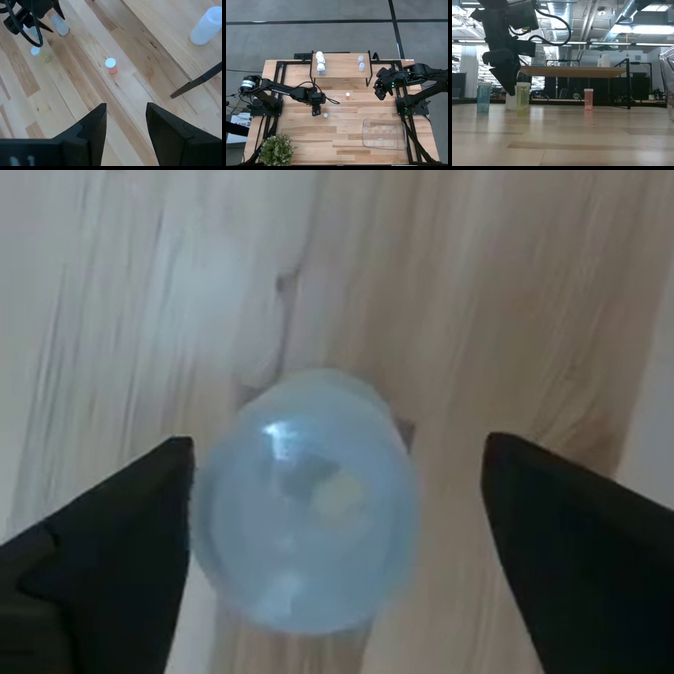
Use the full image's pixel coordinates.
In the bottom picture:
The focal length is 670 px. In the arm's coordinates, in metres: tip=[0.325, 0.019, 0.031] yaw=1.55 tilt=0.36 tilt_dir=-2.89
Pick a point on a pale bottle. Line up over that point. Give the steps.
Pale bottle: pixel (302, 497)
Spot straight below the gripper: (338, 467)
Offset right in the image ≈ -0.004 m
Offset up in the image ≈ -0.001 m
Image right, in the arm's axes = (cos(yaw), sin(yaw)) = (cos(1.55), sin(1.55)) = (0.021, 1.000)
Image up, in the arm's axes = (-sin(yaw), cos(yaw)) = (-1.000, 0.021)
Move = offset right * image right + offset up * image up = -0.004 * (0.021, 1.000) + (-0.001) * (-1.000, 0.021) = (0.001, -0.004) m
Target = tip + move = (0.325, 0.019) + (0.001, -0.004) = (0.326, 0.015) m
Length of the move = sqrt(0.001^2 + (-0.004)^2) = 0.004 m
Lined up before the move (within 0.02 m)? 0.004 < 0.02, so yes
